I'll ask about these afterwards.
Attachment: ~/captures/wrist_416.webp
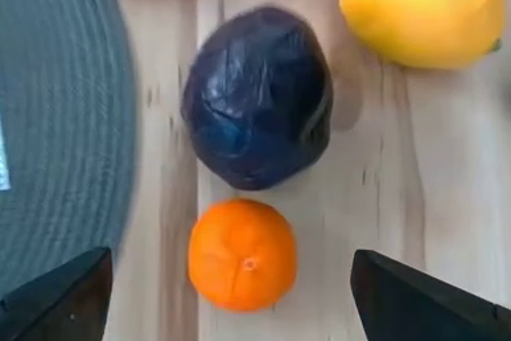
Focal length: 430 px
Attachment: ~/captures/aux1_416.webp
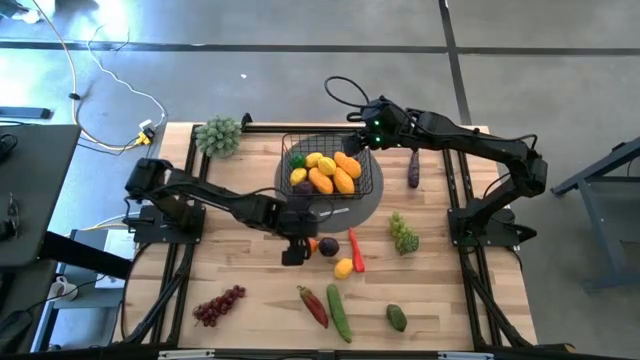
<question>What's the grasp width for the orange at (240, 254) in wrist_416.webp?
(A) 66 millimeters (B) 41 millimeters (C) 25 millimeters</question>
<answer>B</answer>
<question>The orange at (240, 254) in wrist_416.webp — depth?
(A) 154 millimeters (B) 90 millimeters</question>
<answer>A</answer>
